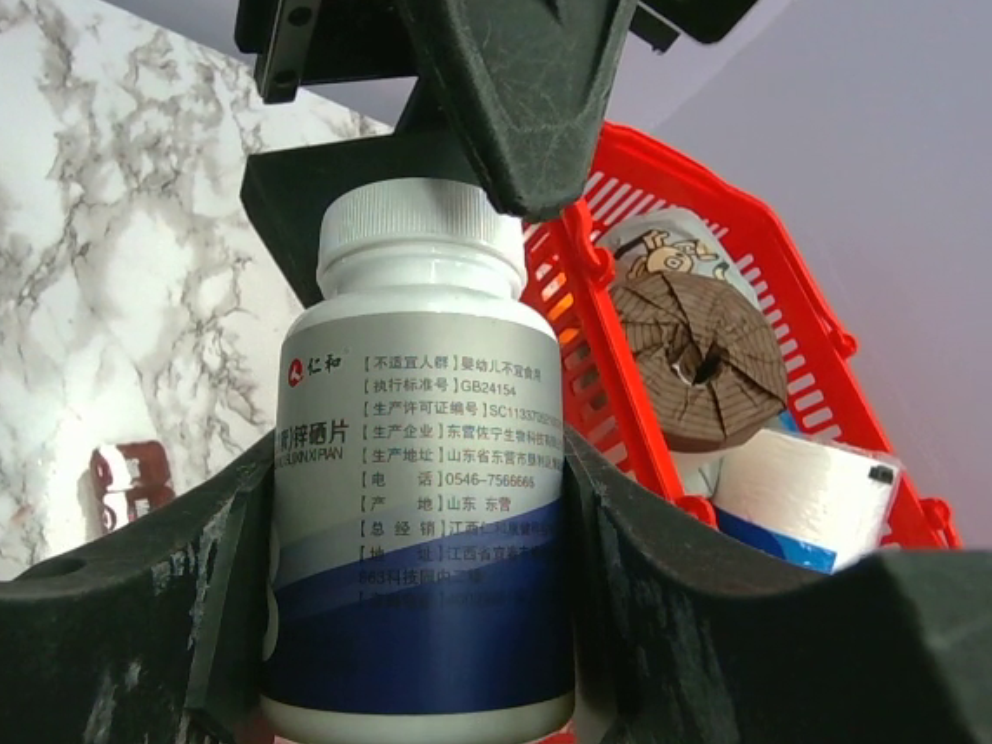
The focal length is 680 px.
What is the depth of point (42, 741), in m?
0.058
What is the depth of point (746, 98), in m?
0.780
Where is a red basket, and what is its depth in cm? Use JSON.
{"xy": [640, 174], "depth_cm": 53.2}
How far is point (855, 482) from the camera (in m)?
0.423
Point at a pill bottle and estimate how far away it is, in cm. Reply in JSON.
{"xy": [419, 638], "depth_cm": 8.9}
